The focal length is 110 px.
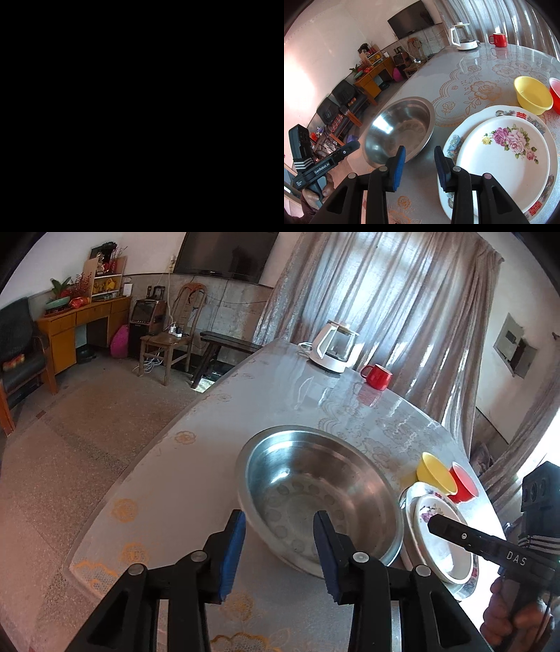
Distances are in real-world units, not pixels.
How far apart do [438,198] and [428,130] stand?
0.114m

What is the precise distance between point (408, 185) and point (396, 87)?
261.2cm

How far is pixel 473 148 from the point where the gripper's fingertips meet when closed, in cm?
7.6

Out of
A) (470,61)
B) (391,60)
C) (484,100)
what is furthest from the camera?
(391,60)

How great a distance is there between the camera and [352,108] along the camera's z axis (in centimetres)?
202.4

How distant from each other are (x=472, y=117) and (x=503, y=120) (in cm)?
5.3

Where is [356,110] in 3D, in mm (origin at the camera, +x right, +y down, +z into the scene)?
(-1445, -229, 2111)

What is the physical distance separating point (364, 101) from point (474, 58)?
2.431m

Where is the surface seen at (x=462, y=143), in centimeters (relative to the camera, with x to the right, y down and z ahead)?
(6.3, 3.3, 14.4)

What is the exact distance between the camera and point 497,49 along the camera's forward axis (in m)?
0.359

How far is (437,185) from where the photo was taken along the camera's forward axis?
5.79 inches

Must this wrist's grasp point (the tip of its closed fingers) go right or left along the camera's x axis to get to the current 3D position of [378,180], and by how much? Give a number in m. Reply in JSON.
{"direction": "left", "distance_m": 0.031}

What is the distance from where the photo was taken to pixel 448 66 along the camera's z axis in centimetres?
40.3

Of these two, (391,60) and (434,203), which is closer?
(434,203)

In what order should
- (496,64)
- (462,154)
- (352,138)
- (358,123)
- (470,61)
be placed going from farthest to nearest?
(358,123) > (352,138) > (470,61) > (496,64) > (462,154)

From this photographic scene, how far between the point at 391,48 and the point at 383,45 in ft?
0.992

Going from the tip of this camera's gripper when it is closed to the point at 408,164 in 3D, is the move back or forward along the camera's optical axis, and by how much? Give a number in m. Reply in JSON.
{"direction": "forward", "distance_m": 0.066}

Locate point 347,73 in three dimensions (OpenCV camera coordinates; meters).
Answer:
(-1.902, -1.238, 2.106)

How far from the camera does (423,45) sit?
1769mm

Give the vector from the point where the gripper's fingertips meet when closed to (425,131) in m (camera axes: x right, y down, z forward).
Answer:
(0.011, -0.012, 0.095)

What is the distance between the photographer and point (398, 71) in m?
2.435

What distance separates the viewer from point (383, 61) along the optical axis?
235.0 cm

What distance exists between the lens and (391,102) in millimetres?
387

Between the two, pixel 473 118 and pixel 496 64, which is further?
pixel 496 64

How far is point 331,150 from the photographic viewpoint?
1.756 m

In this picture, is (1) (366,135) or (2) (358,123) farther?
(2) (358,123)

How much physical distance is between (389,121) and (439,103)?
13.7cm
